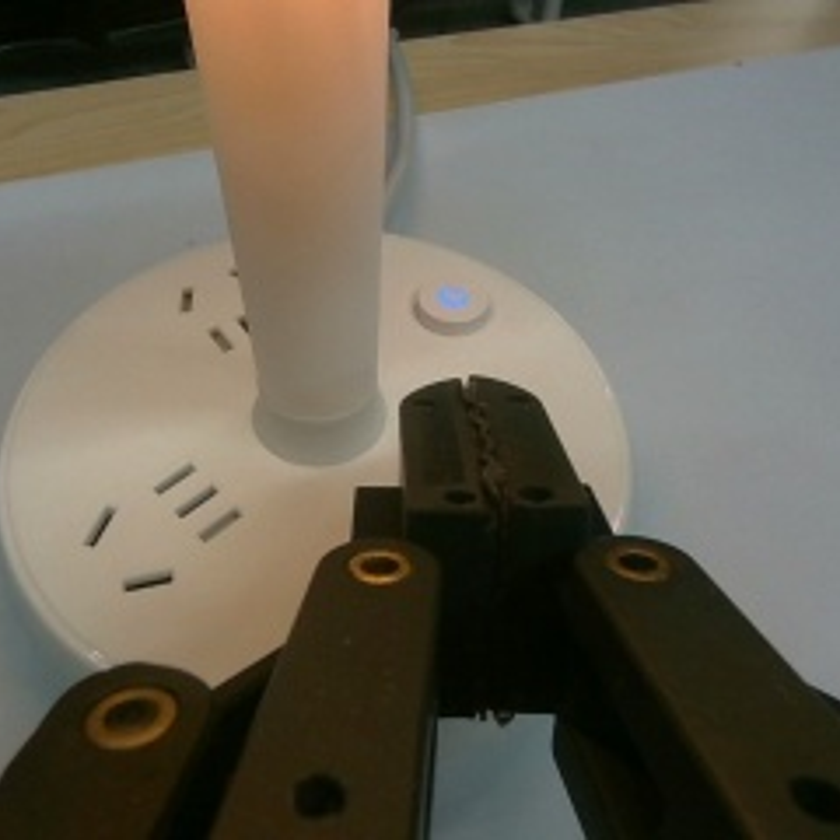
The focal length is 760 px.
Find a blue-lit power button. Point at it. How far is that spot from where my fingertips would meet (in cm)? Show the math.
Where the fingertips would meet: at (457, 470), depth: about 11.4 cm
Blue-lit power button: at (449, 306), depth: about 15.6 cm
Ahead = object depth - fingertip depth = 15.6 - 11.4 = 4.2 cm
Right of the fingertips: about 0.2 cm
Down from the fingertips: about -3.1 cm
Straight-line distance = sqrt(ahead^2 + right^2 + down^2) = sqrt(4.2^2 + 0.2^2 + (-3.1)^2) = 5.2 cm
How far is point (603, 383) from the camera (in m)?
0.150
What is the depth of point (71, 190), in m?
0.233
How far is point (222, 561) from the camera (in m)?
0.122
